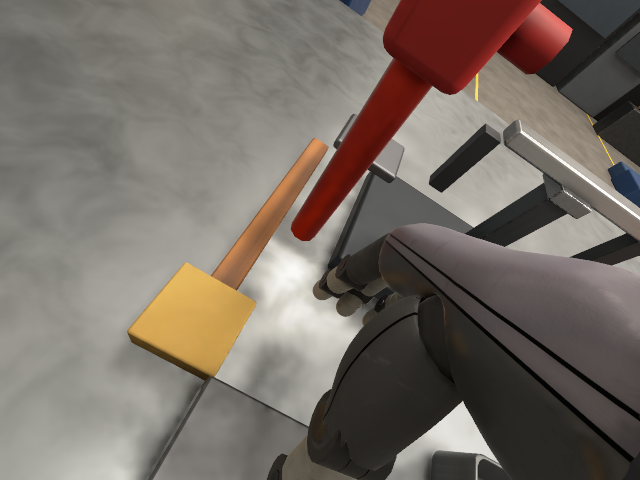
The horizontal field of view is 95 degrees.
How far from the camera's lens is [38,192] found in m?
0.212

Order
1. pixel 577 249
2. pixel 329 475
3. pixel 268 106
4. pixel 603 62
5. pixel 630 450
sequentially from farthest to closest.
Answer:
pixel 603 62
pixel 577 249
pixel 268 106
pixel 329 475
pixel 630 450

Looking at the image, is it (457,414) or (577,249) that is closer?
(457,414)

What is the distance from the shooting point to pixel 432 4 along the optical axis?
0.090 meters

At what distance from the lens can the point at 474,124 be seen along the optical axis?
2.071 feet

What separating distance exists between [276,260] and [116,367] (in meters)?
0.135

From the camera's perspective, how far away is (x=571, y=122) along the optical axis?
482.0 centimetres

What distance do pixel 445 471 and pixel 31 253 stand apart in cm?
32.5

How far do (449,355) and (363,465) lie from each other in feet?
0.142

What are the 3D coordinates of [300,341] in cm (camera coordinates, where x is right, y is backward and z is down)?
(-1.6, -23.7, 8.2)

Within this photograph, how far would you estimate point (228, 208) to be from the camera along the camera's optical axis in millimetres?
272

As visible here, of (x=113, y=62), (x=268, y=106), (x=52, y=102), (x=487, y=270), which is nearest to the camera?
(x=487, y=270)

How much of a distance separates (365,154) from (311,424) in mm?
117

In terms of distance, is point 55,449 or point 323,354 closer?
point 55,449

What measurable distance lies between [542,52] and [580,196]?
174 mm

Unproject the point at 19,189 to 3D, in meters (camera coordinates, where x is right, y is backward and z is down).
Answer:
(-0.214, -0.208, -0.036)

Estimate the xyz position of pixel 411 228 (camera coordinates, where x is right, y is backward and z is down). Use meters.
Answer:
(0.035, -0.112, -0.004)

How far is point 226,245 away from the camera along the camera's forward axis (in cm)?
25.2

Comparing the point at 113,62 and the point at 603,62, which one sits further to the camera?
the point at 603,62

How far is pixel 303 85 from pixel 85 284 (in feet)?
1.218

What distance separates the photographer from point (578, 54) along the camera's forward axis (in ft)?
17.014

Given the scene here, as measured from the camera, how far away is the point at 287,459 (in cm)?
10.1

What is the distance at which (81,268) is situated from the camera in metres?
0.200
